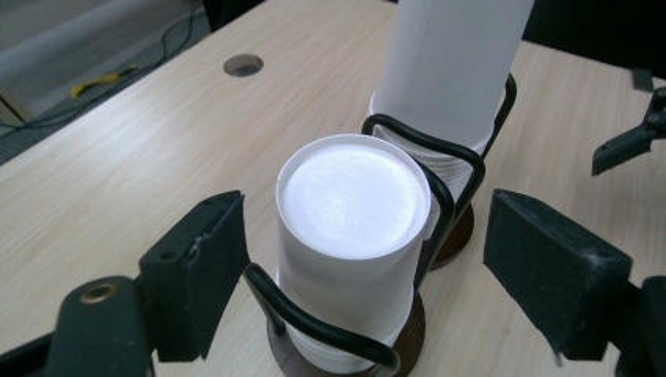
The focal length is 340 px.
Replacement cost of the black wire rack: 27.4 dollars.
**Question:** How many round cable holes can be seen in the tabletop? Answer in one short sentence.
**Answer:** There is one round hole in the tabletop.

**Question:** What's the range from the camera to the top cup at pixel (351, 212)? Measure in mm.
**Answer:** about 114 mm

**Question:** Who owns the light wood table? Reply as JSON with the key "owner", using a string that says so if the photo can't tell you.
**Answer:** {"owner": "cannot tell from the photo"}

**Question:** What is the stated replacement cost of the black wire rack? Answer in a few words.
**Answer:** 27.4 dollars

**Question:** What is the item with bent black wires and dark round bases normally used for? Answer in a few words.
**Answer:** Holding stacks of cups

